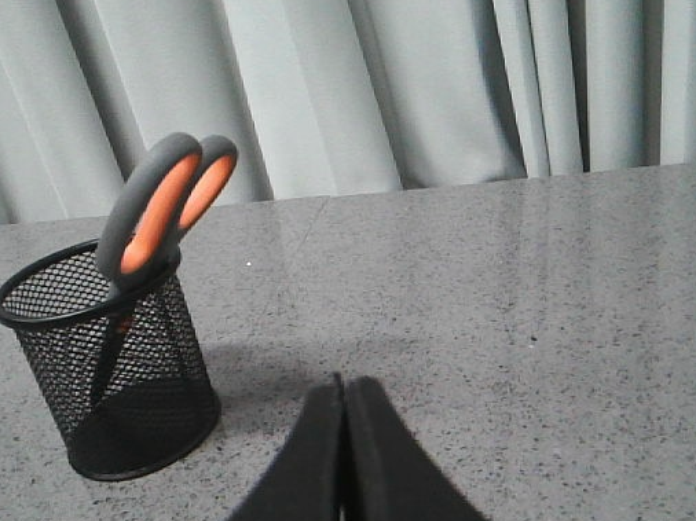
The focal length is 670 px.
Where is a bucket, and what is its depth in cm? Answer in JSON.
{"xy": [107, 362], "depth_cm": 30.9}
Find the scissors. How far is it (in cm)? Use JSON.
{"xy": [164, 211], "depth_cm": 27.9}
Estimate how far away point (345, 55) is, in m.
0.60
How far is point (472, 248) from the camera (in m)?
0.50
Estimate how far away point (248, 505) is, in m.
0.08
